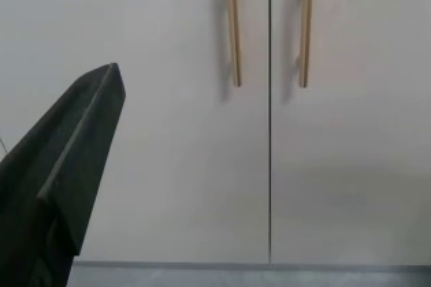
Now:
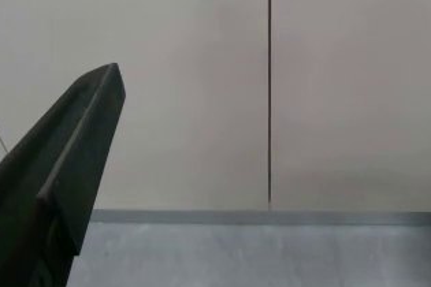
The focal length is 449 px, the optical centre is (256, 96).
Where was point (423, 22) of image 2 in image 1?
[399, 124]
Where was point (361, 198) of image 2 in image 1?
[351, 253]
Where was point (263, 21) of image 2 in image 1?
[264, 123]
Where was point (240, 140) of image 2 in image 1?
[244, 209]
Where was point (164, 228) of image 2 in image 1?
[176, 273]
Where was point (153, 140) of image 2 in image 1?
[169, 208]
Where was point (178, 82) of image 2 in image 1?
[191, 166]
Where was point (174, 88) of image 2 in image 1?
[188, 170]
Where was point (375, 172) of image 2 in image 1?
[362, 233]
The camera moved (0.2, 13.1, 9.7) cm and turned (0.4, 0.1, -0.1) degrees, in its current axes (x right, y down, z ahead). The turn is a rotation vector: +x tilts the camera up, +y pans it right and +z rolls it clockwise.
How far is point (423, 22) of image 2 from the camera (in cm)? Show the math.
In image 1: (399, 124)
Lens distortion: small
Corrected for the turn = (399, 124) rotated by (-0.4, -0.1, 0.1) degrees = (398, 127)
Disparity in y = 127 - 22 = 105 px
Pixels from centre = 127 - 96 = 31 px
Depth = (focal length * move down - pixels from centre * move ahead) / disparity = (449 * 13.1 - 31 * 9.7) / 105 = (5881.9 - 300.7) / 105 = 5581.2 / 105 = 53.2 cm
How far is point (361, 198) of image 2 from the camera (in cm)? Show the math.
In image 1: (351, 253)
Lens distortion: small
Corrected for the turn = (351, 253) rotated by (-0.4, -0.1, 0.1) degrees = (350, 257)
Disparity in y = 257 - 198 = 59 px
Pixels from centre = 257 - 96 = 161 px
Depth = (focal length * move down - pixels from centre * move ahead) / disparity = (449 * 13.1 - 161 * 9.7) / 59 = (5881.9 - 1561.7) / 59 = 4320.2 / 59 = 73.2 cm
